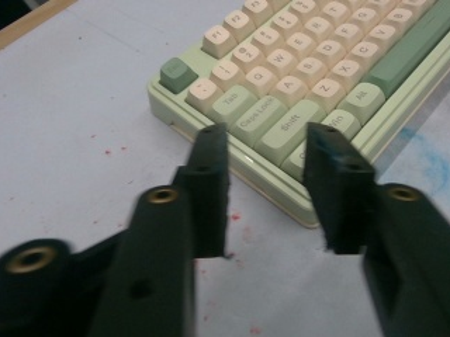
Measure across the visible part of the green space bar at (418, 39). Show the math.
True size ≈ 1.7 cm
Edge pixels: (409, 31), (429, 50)
Size in pixels = √((429 - 409)² + (50 - 31)²) = 28 px
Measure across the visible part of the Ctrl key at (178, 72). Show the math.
True size ≈ 2.0 cm
Edge pixels: (164, 87), (186, 65)
Size in pixels = √((186 - 164)² + (87 - 65)²) = 31 px
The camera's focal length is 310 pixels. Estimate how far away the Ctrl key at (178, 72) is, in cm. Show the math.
Depth = focal length · true size / size in pixels = 310 · 2.0 / 31 = 20.0 cm
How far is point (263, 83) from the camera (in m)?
0.18
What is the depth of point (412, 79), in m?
0.17
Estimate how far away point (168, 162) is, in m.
0.20
